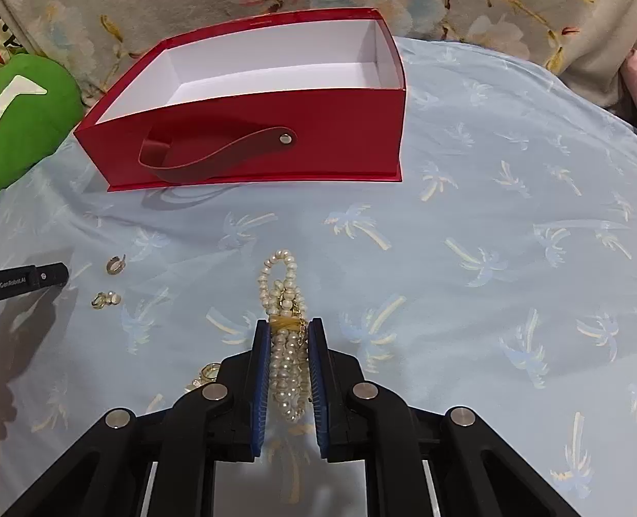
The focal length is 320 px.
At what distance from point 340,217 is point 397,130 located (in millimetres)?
85

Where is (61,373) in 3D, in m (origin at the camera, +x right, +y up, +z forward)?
(-0.191, -0.090, 0.171)

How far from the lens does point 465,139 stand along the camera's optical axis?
316 mm

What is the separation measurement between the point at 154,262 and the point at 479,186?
295 mm

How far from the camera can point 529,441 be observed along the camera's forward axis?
13.2cm

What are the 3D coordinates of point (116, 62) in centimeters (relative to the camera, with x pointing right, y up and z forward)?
(-38.1, 38.2, 43.6)

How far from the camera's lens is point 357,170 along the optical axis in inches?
10.85

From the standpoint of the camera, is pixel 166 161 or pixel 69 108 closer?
pixel 166 161

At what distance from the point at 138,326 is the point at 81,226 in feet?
0.55

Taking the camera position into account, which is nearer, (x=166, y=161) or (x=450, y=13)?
(x=166, y=161)

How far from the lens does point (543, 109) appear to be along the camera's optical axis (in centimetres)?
34.0

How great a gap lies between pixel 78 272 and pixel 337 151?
26.1cm

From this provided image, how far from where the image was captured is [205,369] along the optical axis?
17.6 cm

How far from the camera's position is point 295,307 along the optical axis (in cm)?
12.7

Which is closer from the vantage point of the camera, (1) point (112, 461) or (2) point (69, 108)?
(1) point (112, 461)

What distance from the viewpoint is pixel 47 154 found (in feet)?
1.46

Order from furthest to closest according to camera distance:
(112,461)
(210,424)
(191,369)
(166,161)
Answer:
(166,161) → (191,369) → (210,424) → (112,461)

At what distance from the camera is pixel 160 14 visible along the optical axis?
369 millimetres

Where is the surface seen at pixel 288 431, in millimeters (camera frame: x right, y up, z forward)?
(-14, -93, 153)

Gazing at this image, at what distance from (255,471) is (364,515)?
6.3 cm

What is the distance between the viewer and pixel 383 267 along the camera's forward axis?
8.57 inches

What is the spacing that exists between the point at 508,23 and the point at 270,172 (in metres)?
0.49

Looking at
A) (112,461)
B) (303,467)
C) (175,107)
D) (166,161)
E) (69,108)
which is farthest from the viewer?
(69,108)
